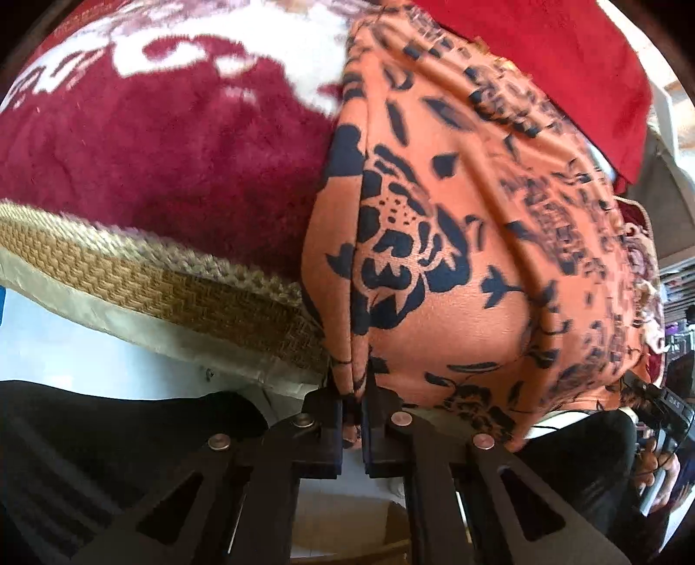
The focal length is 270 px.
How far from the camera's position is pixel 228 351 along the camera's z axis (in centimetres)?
12.9

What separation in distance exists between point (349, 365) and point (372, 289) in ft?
0.087

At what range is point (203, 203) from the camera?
0.261 feet

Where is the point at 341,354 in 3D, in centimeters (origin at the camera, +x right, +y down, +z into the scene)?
(-0.2, 1.8, 8.6)

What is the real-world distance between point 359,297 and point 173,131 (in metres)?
0.093

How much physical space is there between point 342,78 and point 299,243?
0.293 ft

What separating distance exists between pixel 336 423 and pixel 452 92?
0.184 metres

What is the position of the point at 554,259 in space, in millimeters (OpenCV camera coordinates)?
(111, -20, 110)

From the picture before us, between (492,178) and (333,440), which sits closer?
(333,440)

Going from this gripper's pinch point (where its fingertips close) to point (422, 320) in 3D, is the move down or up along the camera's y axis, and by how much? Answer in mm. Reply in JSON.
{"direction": "up", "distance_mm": 27}

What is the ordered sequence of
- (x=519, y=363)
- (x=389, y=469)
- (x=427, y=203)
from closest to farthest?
(x=389, y=469) < (x=427, y=203) < (x=519, y=363)

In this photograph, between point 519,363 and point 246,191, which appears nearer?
point 246,191

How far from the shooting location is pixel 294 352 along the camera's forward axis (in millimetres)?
131

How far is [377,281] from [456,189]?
0.057m

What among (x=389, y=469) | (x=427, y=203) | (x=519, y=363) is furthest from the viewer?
(x=519, y=363)

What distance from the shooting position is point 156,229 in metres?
0.076

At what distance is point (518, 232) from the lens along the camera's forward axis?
0.332 ft

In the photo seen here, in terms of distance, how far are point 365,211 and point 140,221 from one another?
0.269 ft

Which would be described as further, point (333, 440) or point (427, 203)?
point (427, 203)

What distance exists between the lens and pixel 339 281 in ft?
0.259

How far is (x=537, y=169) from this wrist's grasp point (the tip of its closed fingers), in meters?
0.183

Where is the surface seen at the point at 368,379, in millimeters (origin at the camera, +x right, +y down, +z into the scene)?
(8, 32, 101)

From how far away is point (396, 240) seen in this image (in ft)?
0.283

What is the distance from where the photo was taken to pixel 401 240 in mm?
87

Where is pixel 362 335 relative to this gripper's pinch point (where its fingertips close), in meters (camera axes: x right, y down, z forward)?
(0.006, -0.022, -0.042)

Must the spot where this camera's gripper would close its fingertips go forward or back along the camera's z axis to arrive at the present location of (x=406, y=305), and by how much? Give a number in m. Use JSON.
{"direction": "back", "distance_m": 0.038}

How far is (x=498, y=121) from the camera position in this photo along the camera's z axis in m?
0.129
